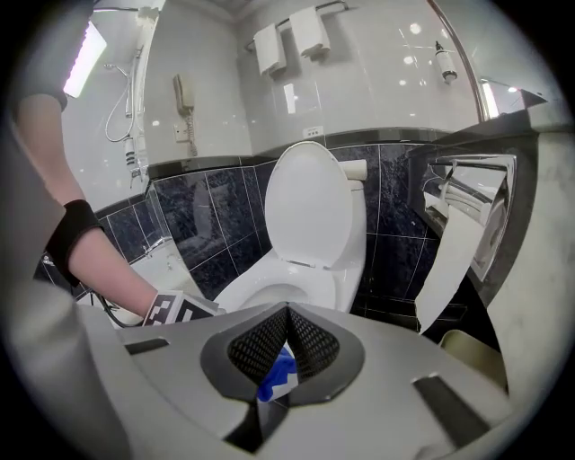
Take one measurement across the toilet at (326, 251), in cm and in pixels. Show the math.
True size ≈ 41.7 cm
Endpoints: (267, 225), (362, 268)
Size in pixels = √((362 − 267)² + (268 − 225)²) = 104 px
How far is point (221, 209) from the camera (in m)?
0.640
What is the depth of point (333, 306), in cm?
31.1
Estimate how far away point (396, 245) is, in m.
0.550
